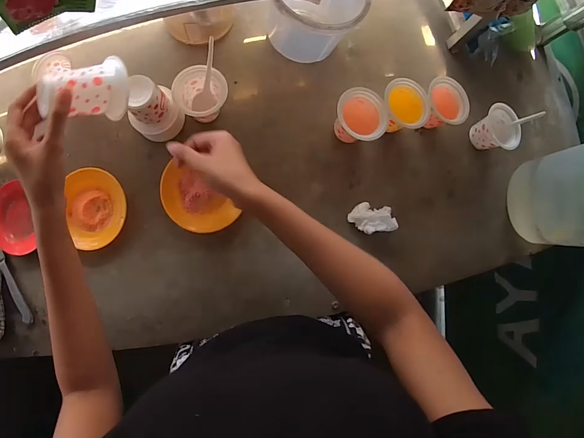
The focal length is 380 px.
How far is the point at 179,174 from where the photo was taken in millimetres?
520

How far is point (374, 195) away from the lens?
570 millimetres

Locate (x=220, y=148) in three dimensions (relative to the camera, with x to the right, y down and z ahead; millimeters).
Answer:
(-82, -82, 429)

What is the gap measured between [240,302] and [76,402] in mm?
278

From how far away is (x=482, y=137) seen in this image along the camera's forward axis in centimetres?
56.5

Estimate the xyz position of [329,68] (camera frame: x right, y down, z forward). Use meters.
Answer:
(0.070, -0.235, 0.567)

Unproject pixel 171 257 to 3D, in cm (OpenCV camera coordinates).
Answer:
(-17.2, 5.5, 52.1)

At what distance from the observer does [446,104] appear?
20.76 inches

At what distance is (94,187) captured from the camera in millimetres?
506

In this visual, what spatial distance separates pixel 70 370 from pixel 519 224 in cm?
69.6

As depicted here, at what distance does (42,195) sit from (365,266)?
333 mm

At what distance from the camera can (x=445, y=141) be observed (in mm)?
598

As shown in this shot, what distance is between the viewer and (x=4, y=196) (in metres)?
0.473

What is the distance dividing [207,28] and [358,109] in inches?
10.17

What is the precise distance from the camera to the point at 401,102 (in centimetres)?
50.1

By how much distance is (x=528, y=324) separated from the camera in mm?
966
